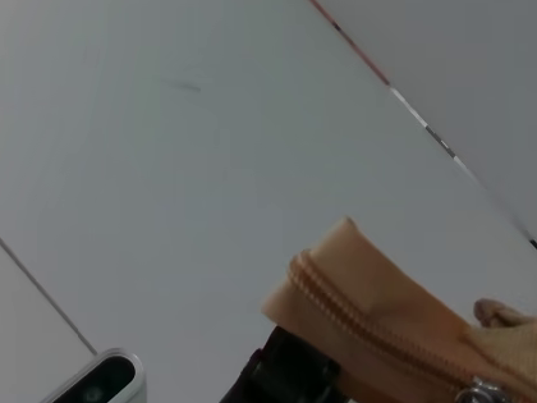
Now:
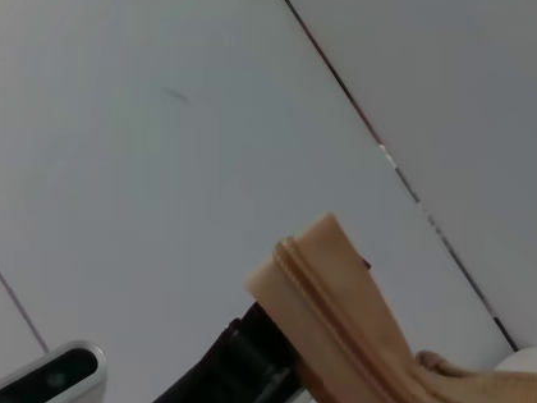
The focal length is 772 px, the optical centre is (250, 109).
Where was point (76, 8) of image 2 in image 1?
[79, 24]
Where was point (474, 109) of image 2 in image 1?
[500, 61]
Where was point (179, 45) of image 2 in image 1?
[188, 44]
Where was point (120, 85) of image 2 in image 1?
[136, 94]
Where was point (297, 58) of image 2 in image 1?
[310, 38]
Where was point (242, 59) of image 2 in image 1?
[254, 48]
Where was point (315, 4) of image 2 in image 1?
out of view
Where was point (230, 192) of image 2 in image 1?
[263, 184]
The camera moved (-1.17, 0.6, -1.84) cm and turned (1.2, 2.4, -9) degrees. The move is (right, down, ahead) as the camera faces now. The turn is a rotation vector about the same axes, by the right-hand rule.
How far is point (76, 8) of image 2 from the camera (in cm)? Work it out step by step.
Match in image 1: (79, 24)
Lens distortion: small
Without the rotation = (79, 24) rotated by (-1.2, -2.4, 9) degrees = (60, 11)
Disparity in x = 60 − 76 = -16 px
Pixels from centre = 60 − 250 = -190 px
Depth = (focal length × move right − pixels from centre × move ahead) ÷ disparity = (772 × (-1.17) − (-190) × (-1.84)) ÷ (-16) = (-903.24 − 349.6) ÷ (-16) = -1252.84 ÷ (-16) = 78.3 cm
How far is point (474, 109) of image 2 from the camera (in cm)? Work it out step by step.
Match in image 1: (500, 61)
Lens distortion: small
Without the rotation = (500, 61) rotated by (-1.2, -2.4, 9) degrees = (468, 114)
Disparity in x = 468 − 474 = -6 px, too small to triangulate
Estimated depth ≈ 75.4 cm
